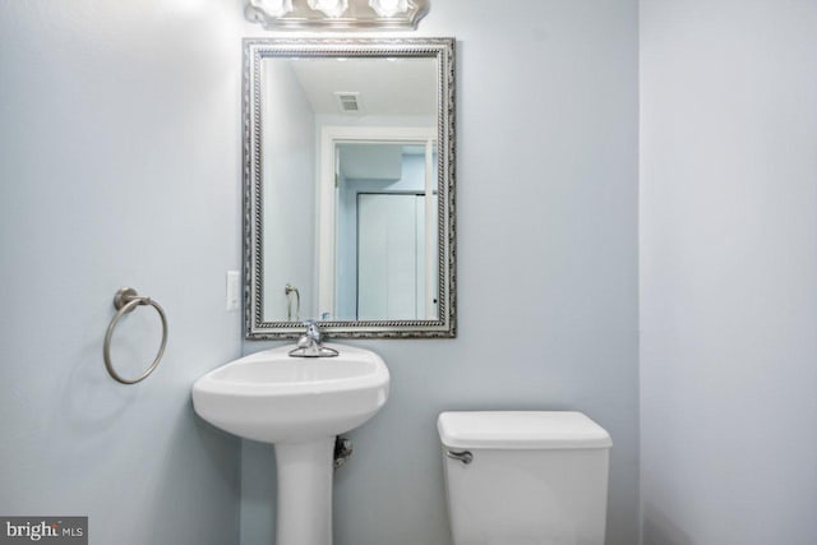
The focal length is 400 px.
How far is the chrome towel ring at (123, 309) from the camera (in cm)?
75.0
